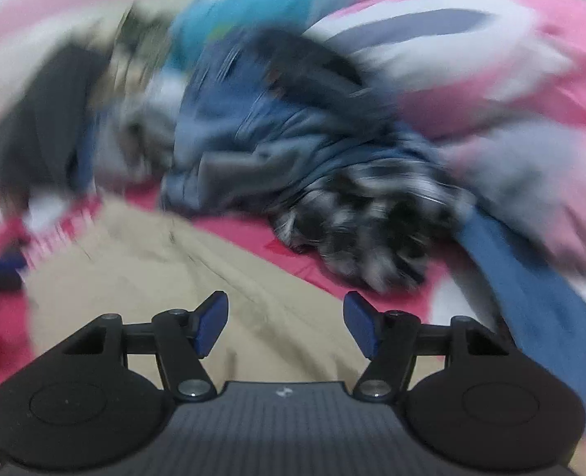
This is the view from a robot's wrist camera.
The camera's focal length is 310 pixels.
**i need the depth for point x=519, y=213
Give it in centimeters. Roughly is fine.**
~23 centimeters

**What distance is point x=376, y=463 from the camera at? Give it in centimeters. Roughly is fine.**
~4 centimeters

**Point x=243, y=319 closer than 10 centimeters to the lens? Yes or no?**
no

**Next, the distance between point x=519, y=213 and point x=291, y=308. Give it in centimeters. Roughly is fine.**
~23 centimeters

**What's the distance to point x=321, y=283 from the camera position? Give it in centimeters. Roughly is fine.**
~27 centimeters

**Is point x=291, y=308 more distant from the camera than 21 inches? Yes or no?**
no

